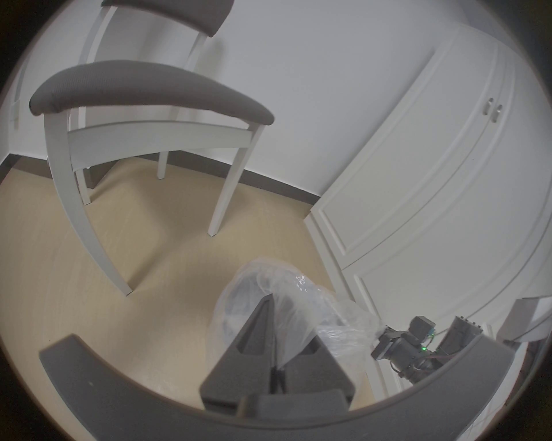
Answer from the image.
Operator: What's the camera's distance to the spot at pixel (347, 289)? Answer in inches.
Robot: About 23.3 inches
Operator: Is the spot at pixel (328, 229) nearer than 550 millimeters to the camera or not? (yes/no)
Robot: No
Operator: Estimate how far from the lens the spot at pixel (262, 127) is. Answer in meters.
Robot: About 0.296 meters
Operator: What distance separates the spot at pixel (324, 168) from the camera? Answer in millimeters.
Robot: About 917 millimeters
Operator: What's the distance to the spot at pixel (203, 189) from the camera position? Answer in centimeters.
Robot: About 65.3 centimeters
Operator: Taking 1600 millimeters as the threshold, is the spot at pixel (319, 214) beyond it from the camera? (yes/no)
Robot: No
